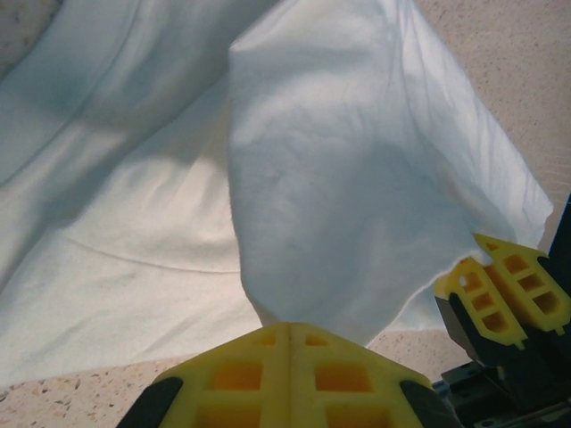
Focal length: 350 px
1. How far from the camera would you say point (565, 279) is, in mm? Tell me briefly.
Estimated at 176 mm.
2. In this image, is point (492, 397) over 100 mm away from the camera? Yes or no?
Yes
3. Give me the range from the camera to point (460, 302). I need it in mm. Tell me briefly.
184 mm, roughly.
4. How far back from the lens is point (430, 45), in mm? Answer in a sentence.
The camera is 247 mm from point (430, 45).
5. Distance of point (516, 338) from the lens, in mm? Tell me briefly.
Around 168 mm.
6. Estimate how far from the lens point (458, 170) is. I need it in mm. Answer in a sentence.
That's 317 mm.
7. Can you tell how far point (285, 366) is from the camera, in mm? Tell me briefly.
About 67 mm.
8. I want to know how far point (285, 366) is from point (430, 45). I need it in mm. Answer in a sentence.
It's about 257 mm.
